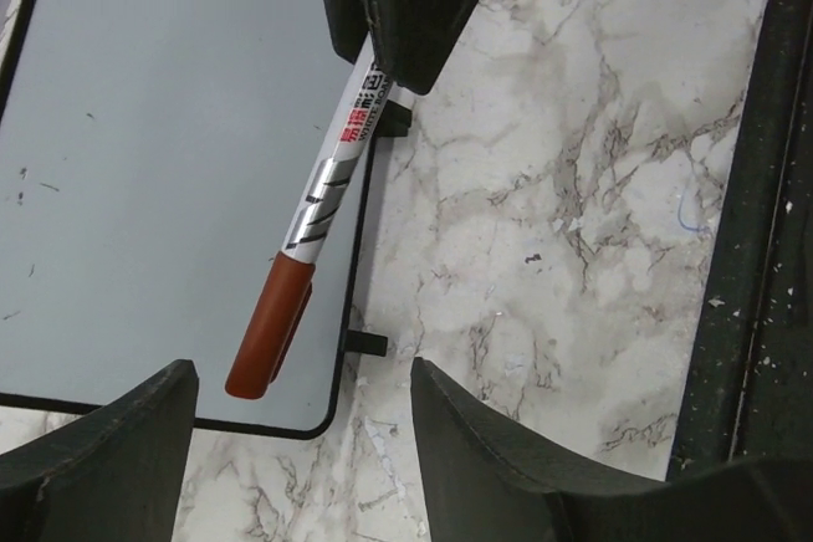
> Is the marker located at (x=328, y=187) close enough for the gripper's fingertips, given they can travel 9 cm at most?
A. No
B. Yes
B.
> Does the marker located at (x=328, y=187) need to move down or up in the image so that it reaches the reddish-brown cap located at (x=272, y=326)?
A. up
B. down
B.
